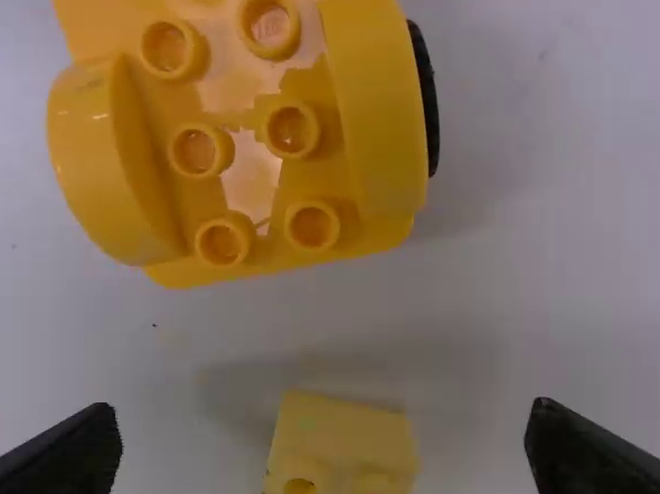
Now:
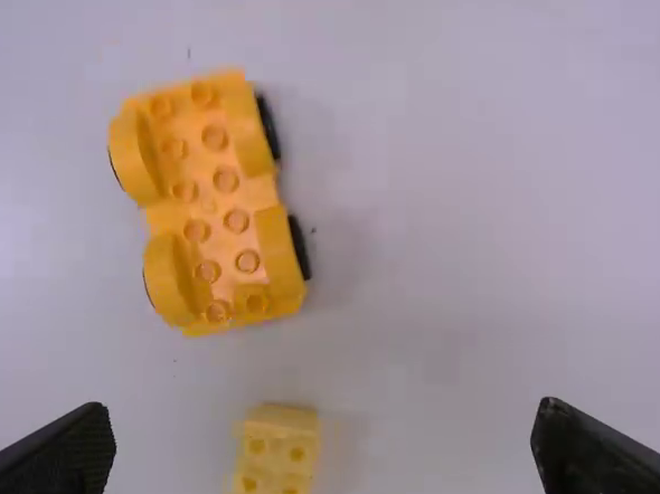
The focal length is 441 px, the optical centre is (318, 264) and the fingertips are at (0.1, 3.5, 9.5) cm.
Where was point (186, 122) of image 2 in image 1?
out of view
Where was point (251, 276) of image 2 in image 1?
[303, 163]
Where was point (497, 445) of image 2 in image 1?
out of view
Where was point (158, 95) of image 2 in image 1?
out of view
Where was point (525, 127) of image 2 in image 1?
out of view
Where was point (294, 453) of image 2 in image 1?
out of view
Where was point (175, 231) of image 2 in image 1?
[124, 48]
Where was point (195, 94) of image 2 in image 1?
out of view
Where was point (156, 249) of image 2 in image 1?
[75, 90]
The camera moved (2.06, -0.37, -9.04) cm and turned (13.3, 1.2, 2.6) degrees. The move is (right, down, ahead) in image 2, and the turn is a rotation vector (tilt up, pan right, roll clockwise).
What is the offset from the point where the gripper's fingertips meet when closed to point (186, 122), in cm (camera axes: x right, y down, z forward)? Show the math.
Match in image 1: out of view, so can't triangulate
Depth ≈ 15.8 cm
Right of the camera = (x - centre x) · depth / focal length = (186 - 318) · 15.8 / 441 = -4.7 cm
Down from the camera = (y - centre y) · depth / focal length = (122 - 264) · 15.8 / 441 = -5.1 cm
Offset = (right, down, depth) - fingertips = (-4.7, -5.1, 15.8) - (0.1, 3.5, 9.5) = (-4.8, -8.6, 6.3) cm
Would the fingertips close on that exact spot? no
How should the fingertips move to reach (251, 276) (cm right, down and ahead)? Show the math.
Match in image 1: (303, 163)
Lens distortion: small
Corrected for the turn = (303, 163) rotated by (-13.3, -1.2, -2.6) degrees = (292, 268)
Disparity in x = 292 - 251 = 41 px
Pixels from centre = 292 - 318 = -26 px
Depth = (focal length · move right - pixels from centre · move ahead) / disparity = (441 · 2.06 - (-26) · (-9.04)) / 41 = (908.46 - 235.04) / 41 = 673.42 / 41 = 16.4 cm
Right of the camera = (x - centre x) · depth / focal length = (251 - 318) · 16.4 / 441 = -2.5 cm
Down from the camera = (y - centre y) · depth / focal length = (276 - 264) · 16.4 / 441 = 0.4 cm
Offset = (right, down, depth) - fingertips = (-2.5, 0.4, 16.4) - (0.1, 3.5, 9.5) = (-2.6, -3.1, 6.9) cm
Would the fingertips close on that exact spot? no
